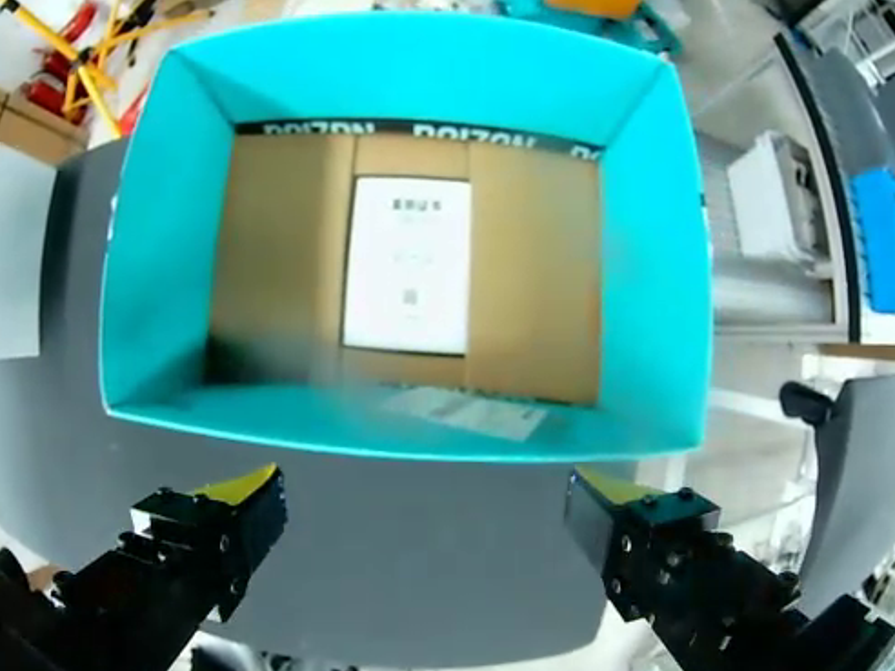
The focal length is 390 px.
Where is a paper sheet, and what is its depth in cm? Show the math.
Pixel: (406, 262)
Edges: (348, 261), (469, 268)
Size in pixels = √((469 − 348)² + (268 − 261)²) = 121 px
Physical size ≈ 11.1 cm
Distance from the camera = focal length × physical size ÷ size in pixels = 390 × 11.1 ÷ 121 = 35.8 cm
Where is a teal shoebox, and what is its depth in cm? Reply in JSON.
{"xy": [392, 420], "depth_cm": 24.3}
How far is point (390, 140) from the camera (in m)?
0.342
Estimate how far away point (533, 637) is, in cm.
35.3
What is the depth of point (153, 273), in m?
0.242
